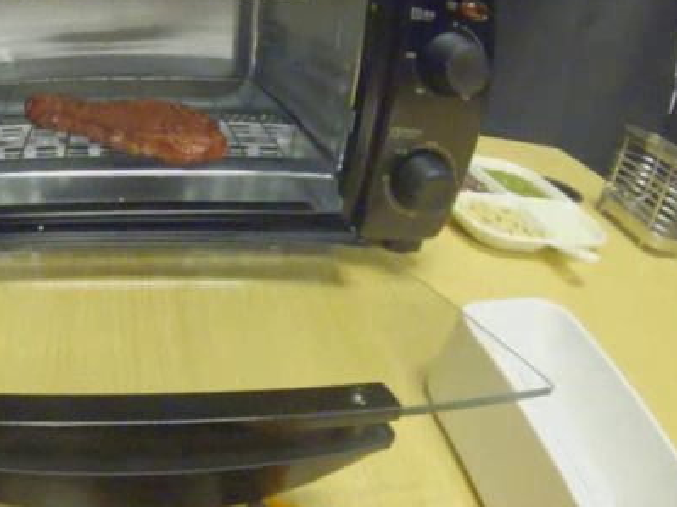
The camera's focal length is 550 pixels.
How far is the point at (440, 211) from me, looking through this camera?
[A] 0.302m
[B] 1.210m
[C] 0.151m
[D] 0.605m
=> [A]
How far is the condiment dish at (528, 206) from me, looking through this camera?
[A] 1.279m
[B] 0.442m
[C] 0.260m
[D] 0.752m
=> [B]
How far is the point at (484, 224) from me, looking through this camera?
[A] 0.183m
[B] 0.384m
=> [B]
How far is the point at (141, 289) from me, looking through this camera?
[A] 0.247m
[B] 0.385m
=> [A]
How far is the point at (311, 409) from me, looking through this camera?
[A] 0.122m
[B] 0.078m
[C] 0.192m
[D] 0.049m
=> [A]
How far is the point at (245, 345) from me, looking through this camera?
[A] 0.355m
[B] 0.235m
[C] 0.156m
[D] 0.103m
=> [B]
